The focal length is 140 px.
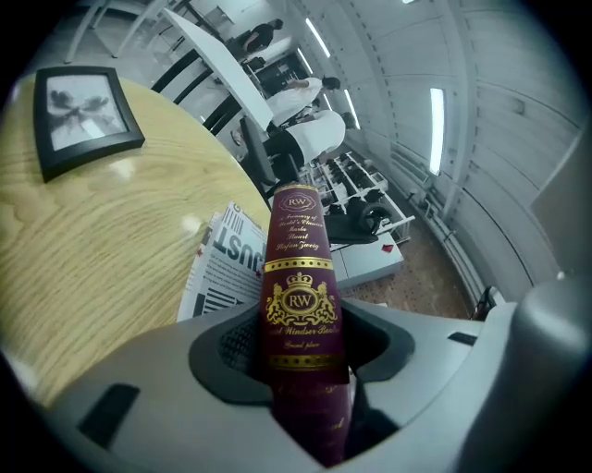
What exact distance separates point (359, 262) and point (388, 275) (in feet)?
2.544

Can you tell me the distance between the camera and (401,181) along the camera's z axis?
109.00 inches

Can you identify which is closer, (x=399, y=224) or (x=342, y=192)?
(x=399, y=224)

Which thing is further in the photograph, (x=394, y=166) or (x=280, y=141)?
(x=394, y=166)

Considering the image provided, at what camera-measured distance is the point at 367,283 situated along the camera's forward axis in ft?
7.562

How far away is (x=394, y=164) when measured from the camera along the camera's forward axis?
9.060 ft

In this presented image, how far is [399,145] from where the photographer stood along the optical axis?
7.723 feet

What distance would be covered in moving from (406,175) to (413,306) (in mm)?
2616

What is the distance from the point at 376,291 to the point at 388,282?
0.886ft

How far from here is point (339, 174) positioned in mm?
3336

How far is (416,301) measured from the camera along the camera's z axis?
1727mm

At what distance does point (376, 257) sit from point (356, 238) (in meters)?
1.718

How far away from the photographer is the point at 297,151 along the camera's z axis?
1.228m

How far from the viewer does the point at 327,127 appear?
119.8cm

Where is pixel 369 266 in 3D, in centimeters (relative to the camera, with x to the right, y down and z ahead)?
(104.6, 46.3, 188.7)

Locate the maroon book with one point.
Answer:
(301, 277)

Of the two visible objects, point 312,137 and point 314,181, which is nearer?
point 312,137

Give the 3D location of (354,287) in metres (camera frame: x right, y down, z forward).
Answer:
(1.041, 0.972, 2.370)
